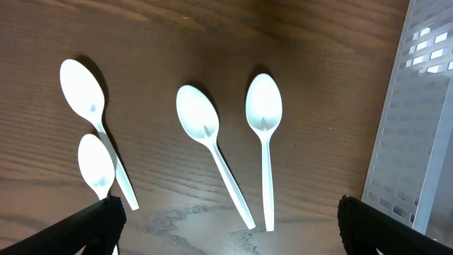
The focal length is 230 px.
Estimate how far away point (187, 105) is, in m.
0.233
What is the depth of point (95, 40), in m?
0.241
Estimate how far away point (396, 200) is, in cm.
19.5
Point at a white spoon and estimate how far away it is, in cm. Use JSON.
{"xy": [82, 91], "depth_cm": 23.3}
